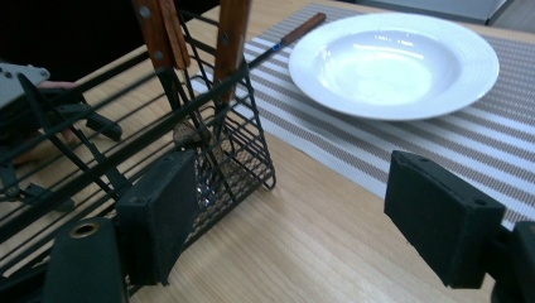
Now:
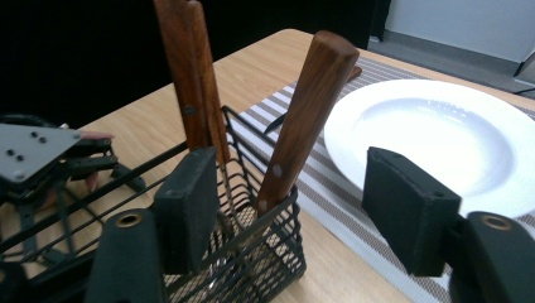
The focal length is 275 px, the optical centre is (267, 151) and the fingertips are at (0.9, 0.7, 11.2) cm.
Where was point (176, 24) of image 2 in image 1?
out of view
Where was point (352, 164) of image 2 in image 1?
[319, 90]
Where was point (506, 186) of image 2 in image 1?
[453, 88]
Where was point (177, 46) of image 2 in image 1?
out of view
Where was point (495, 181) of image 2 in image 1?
[444, 87]
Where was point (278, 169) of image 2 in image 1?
[225, 37]
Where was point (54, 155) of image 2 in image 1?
[20, 91]
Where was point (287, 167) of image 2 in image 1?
[232, 31]
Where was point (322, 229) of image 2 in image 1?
[290, 148]
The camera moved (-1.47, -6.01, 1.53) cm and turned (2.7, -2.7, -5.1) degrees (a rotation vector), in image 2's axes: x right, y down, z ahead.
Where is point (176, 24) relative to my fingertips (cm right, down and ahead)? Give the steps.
Match in image 1: out of view, so can't triangulate
Depth by eye ≈ 14.2 cm
Right of the camera = (x - centre x) * depth / focal length = (176 - 267) * 14.2 / 275 = -4.7 cm
Down from the camera = (y - centre y) * depth / focal length = (24 - 151) * 14.2 / 275 = -6.6 cm
Offset = (right, down, depth) - fingertips = (-4.7, -6.6, 14.2) - (0.9, 0.7, 11.2) = (-5.6, -7.3, 3.0) cm
If I closed now, would that point be between the fingertips? no
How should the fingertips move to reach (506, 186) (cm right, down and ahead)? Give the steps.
Match in image 1: (453, 88)
Lens distortion: small
With the camera's turn undone = (453, 88) rotated by (-2.7, 2.7, 5.1) degrees = (475, 117)
Shift in y = 117 - 186 = -69 px
Pixels from centre = 117 - 151 = -34 px
Depth = (focal length * move down - pixels from centre * move ahead) / shift = (275 * (-6.01) - (-34) * 1.53) / (-69) = (-1652.75 - (-52.02)) / (-69) = -1600.73 / (-69) = 23.2 cm
Right of the camera ≈ 20.4 cm
Down from the camera ≈ 3.0 cm
Offset = (right, down, depth) - fingertips = (20.4, 3.0, 23.2) - (0.9, 0.7, 11.2) = (19.5, 2.3, 12.0) cm
If I closed now, would that point be between the fingertips? no
